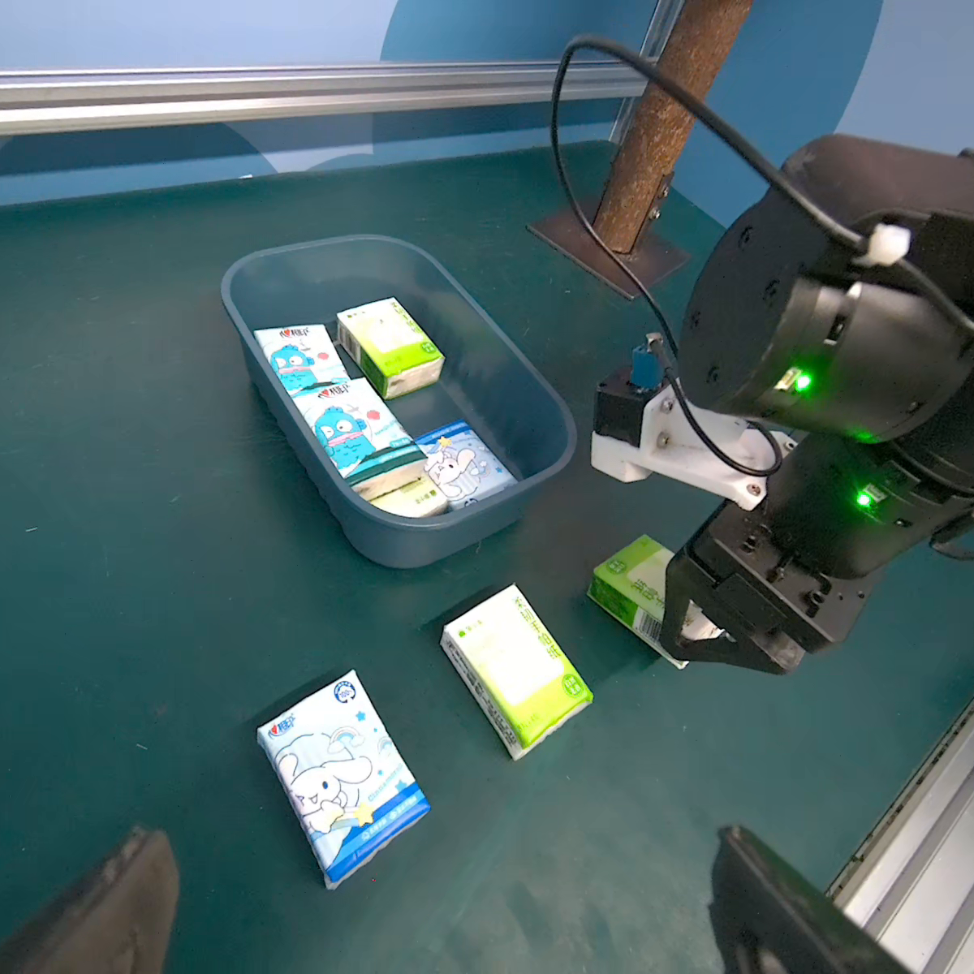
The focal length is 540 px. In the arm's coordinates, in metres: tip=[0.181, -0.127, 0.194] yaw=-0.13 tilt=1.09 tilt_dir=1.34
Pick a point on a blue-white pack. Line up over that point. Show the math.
Blue-white pack: at (467, 471)
Going straight down, the gripper lands at: (368, 894)
Gap right in the image ≈ 0.046 m
Gap up in the image ≈ 0.211 m
Image right, in the arm's axes = (cos(yaw), sin(yaw)) = (cos(-0.13), sin(-0.13)) = (0.992, -0.130)
Image up, in the arm's axes = (-sin(yaw), cos(yaw)) = (0.130, 0.992)
Move = gap right × image right + gap up × image up = 0.046 × (0.992, -0.130) + 0.211 × (0.130, 0.992) = (0.073, 0.203) m
Target = tip + move = (0.181, -0.127) + (0.073, 0.203) = (0.254, 0.076) m
Length of the move = √(0.073² + 0.203²) = 0.216 m
Lined up before moving (within 0.02 m)? 0.216 ≥ 0.02, so no
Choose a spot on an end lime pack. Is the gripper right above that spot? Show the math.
End lime pack: at (521, 678)
Going straight down, the gripper lands at: (368, 894)
Gap right in the image ≈ 0.071 m
Gap up in the image ≈ 0.087 m
Image right, in the arm's axes = (cos(yaw), sin(yaw)) = (cos(-0.13), sin(-0.13)) = (0.992, -0.130)
Image up, in the arm's axes = (-sin(yaw), cos(yaw)) = (0.130, 0.992)
Move = gap right × image right + gap up × image up = 0.071 × (0.992, -0.130) + 0.087 × (0.130, 0.992) = (0.082, 0.077) m
Target = tip + move = (0.181, -0.127) + (0.082, 0.077) = (0.263, -0.050) m
Length of the move = √(0.082² + 0.077²) = 0.112 m
Lined up (within 0.02 m)? 0.112 ≥ 0.02, so no
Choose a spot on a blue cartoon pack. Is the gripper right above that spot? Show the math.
Blue cartoon pack: at (342, 773)
Going straight down, the gripper lands at: (368, 894)
Gap right in the image ≈ -0.015 m
Gap up in the image ≈ 0.041 m
Image right, in the arm's axes = (cos(yaw), sin(yaw)) = (cos(-0.13), sin(-0.13)) = (0.992, -0.130)
Image up, in the arm's axes = (-sin(yaw), cos(yaw)) = (0.130, 0.992)
Move = gap right × image right + gap up × image up = -0.015 × (0.992, -0.130) + 0.041 × (0.130, 0.992) = (-0.010, 0.043) m
Target = tip + move = (0.181, -0.127) + (-0.010, 0.043) = (0.171, -0.084) m
Length of the move = √((-0.010)² + 0.043²) = 0.044 m
Lined up (within 0.02 m)? 0.044 ≥ 0.02, so no
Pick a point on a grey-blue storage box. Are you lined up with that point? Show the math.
Grey-blue storage box: at (288, 286)
Going straight down, the gripper lands at: (368, 894)
Gap right in the image ≈ -0.086 m
Gap up in the image ≈ 0.349 m
Image right, in the arm's axes = (cos(yaw), sin(yaw)) = (cos(-0.13), sin(-0.13)) = (0.992, -0.130)
Image up, in the arm's axes = (-sin(yaw), cos(yaw)) = (0.130, 0.992)
Move = gap right × image right + gap up × image up = -0.086 × (0.992, -0.130) + 0.349 × (0.130, 0.992) = (-0.040, 0.357) m
Target = tip + move = (0.181, -0.127) + (-0.040, 0.357) = (0.141, 0.230) m
Length of the move = √((-0.040)² + 0.357²) = 0.359 m
Lined up (within 0.02 m)? 0.359 ≥ 0.02, so no
